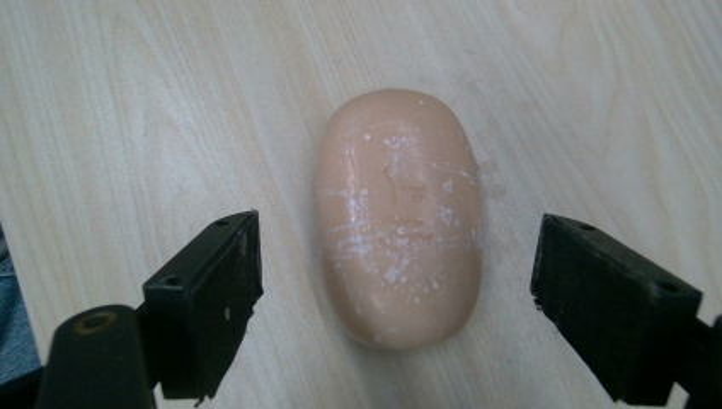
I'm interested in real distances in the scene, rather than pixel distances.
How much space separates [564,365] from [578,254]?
85mm

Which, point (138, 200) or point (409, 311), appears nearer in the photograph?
point (409, 311)

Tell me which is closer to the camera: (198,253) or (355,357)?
(198,253)

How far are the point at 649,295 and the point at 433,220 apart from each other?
0.212ft

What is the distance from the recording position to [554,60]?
0.156 m

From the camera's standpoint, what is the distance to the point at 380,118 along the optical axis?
12.9 cm

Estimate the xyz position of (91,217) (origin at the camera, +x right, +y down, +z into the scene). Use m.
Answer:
(-0.108, 0.005, 0.147)

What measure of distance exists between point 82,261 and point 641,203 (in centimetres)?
22.4

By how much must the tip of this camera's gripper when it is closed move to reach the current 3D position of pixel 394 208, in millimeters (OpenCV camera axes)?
(2, -5, 9)

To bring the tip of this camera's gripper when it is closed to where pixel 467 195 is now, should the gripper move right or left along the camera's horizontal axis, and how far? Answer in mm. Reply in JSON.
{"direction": "right", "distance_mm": 27}

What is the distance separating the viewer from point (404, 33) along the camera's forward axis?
0.516 feet

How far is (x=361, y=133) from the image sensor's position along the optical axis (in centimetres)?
12.8

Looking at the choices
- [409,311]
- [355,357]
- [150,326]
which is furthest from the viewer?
[355,357]

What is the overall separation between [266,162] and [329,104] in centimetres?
3.5

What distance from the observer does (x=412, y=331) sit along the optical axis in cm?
12.0

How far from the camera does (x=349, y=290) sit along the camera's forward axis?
12.1cm

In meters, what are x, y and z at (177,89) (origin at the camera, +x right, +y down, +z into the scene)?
(-0.076, -0.048, 0.154)

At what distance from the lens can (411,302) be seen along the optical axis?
0.389ft

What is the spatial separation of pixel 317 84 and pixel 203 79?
0.157 feet

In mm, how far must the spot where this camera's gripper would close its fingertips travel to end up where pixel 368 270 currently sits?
18

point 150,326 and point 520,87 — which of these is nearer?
point 150,326

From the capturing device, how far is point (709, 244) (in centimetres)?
14.6

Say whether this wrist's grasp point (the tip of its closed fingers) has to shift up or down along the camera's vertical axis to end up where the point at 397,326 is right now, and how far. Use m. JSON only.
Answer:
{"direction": "down", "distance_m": 0.033}

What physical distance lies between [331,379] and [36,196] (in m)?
0.138

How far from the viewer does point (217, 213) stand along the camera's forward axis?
148 millimetres

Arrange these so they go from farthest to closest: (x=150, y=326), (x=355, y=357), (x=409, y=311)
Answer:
(x=355, y=357), (x=409, y=311), (x=150, y=326)

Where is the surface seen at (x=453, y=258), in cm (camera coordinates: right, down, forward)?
(3.0, 1.8, 12.1)
